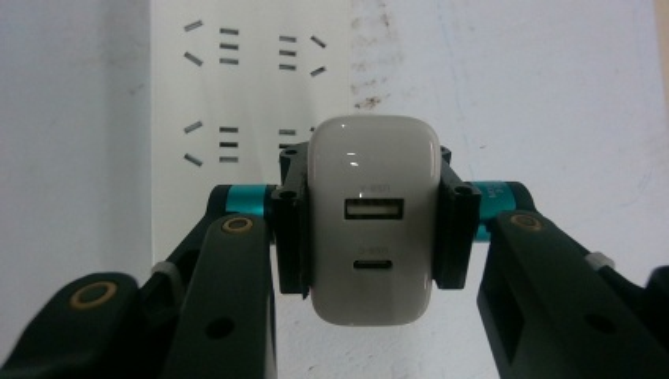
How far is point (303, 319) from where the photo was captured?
19.1 centimetres

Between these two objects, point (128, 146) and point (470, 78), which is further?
point (470, 78)

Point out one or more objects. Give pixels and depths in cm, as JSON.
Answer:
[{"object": "glossy rounded white charger block", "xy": [374, 223], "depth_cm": 8.8}]

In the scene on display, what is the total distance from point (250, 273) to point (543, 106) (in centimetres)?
25.2

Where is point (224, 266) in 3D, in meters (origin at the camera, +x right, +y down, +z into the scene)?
(-0.020, 0.014, 0.062)

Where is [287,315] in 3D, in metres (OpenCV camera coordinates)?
(-0.025, 0.069, 0.187)

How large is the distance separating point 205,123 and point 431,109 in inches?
5.28

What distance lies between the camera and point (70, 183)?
15.5 centimetres

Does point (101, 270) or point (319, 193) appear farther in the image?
point (101, 270)

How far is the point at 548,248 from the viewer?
0.065 m

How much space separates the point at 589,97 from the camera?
9.98 inches

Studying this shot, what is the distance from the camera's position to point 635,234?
0.899ft

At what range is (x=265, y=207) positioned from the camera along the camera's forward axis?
0.084 metres

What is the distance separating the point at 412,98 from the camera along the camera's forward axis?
0.207 meters

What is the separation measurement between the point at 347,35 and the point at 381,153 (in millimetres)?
99

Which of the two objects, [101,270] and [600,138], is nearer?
[101,270]

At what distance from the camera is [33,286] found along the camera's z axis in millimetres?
152

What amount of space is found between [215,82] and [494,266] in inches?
4.98
